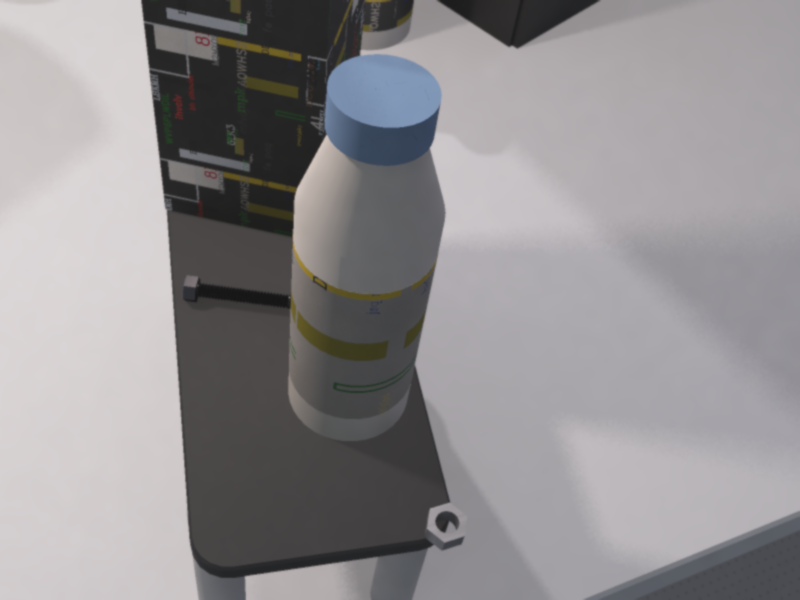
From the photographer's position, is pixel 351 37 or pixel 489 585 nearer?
pixel 351 37

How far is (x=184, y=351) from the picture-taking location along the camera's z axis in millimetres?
358

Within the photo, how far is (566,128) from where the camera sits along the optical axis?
2.046 ft

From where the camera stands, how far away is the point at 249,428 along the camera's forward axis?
1.115 ft

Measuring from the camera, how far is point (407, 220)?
0.262m

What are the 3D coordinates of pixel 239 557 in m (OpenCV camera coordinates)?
(-0.052, 0.084, 0.309)

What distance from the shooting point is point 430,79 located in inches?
9.92

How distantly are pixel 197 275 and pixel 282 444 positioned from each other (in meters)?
0.086

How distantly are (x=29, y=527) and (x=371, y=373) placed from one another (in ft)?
0.650

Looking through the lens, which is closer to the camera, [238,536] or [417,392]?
[238,536]

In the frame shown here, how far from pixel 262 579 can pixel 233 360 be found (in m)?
0.110

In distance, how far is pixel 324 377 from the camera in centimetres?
31.4

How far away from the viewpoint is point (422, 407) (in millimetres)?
354

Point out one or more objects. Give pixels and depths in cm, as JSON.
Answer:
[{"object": "bottle", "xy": [365, 248], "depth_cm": 26.4}, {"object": "bolt", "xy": [231, 294], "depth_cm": 37.0}]

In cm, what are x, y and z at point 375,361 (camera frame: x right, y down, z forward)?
(-0.8, 2.0, 30.4)

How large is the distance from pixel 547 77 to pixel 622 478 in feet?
1.020

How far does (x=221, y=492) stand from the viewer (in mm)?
323
